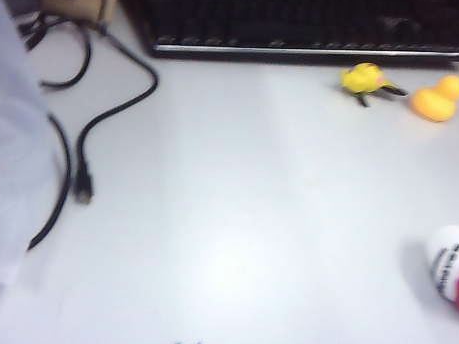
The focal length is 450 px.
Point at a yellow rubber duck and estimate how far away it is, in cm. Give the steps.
Position in the image: (434, 104)
Opposite edges: (434, 87), (449, 118)
Size in pixels = sqrt((449 - 434)^2 + (118 - 87)^2) = 34 px
Actual size: about 3.7 cm
Distance from the camera = focal length * actual size / size in pixels = 450 * 3.7 / 34 = 49.0 cm
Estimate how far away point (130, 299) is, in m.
0.252
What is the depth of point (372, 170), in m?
0.391
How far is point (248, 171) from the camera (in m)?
0.349
